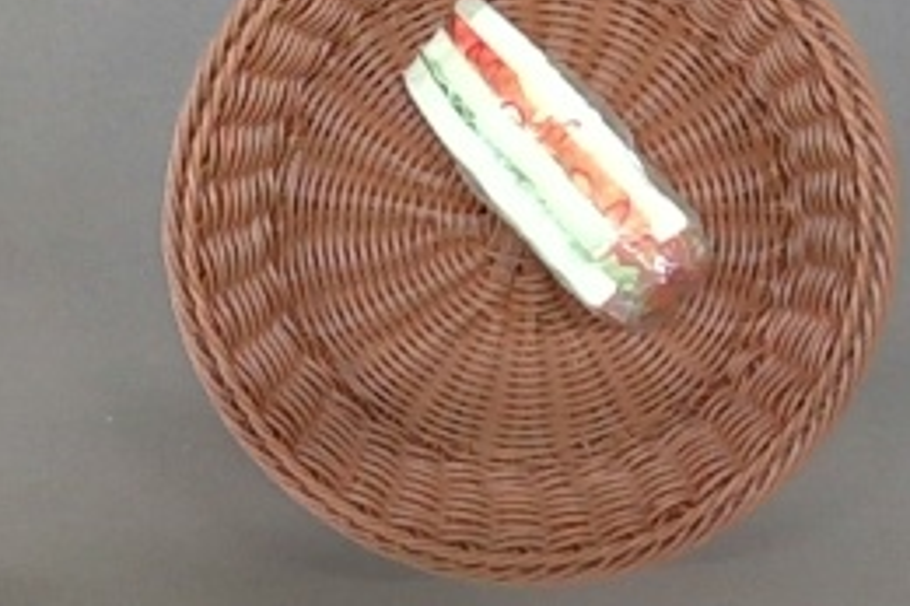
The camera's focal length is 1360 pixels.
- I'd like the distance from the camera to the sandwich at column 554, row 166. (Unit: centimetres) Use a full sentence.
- In this image, the depth of the sandwich at column 554, row 166 is roughly 49.0 cm.
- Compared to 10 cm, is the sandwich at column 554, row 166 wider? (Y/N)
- N
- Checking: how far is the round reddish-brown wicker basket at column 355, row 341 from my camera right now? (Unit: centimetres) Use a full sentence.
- In camera coordinates, the round reddish-brown wicker basket at column 355, row 341 has a depth of 59.6 cm.
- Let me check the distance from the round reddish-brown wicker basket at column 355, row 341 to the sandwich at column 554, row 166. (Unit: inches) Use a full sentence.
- The Euclidean distance from the round reddish-brown wicker basket at column 355, row 341 to the sandwich at column 554, row 166 measures 5.8 in.
